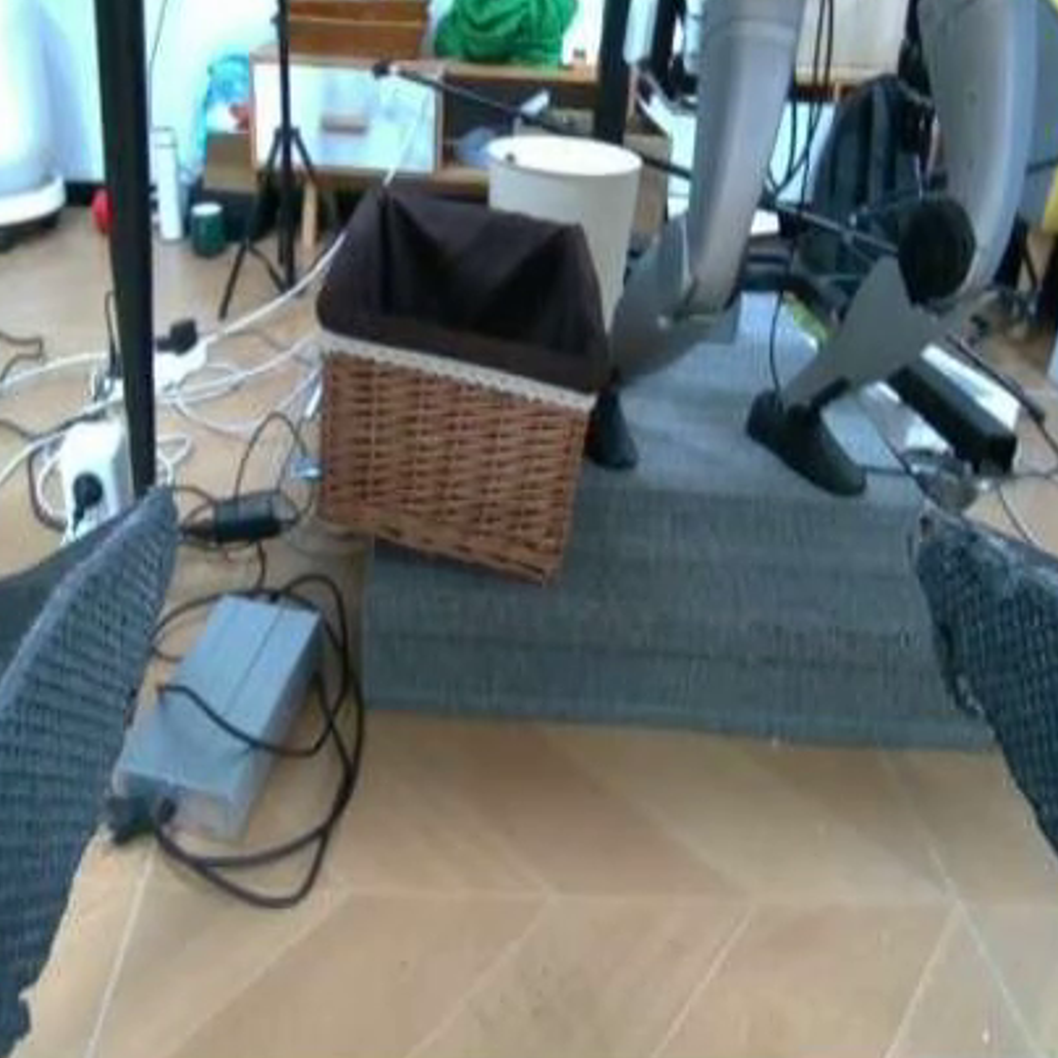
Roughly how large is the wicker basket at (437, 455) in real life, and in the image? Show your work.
True size ≈ 28.7 cm
Opposite edges: (322, 427), (573, 490)
Size in the image = √((573 − 322)² + (490 − 427)²) = 259 px
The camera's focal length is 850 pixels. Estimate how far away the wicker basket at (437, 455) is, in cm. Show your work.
Distance from the camera = focal length × true size ÷ size in the image = 850 × 28.7 ÷ 259 = 94.2 cm
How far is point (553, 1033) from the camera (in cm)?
71.6
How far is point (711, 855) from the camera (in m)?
0.861
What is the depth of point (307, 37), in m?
2.124
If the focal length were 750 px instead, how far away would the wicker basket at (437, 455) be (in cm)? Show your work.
Distance from the camera = focal length × true size ÷ size in the image = 750 × 28.7 ÷ 259 = 83.1 cm
